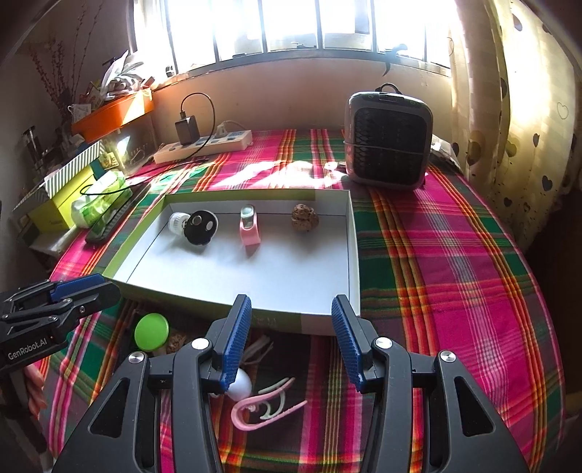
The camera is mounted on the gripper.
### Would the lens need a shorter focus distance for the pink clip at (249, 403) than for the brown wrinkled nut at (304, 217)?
yes

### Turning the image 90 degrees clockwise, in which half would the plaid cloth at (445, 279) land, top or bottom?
bottom

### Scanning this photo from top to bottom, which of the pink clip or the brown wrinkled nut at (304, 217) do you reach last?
the pink clip

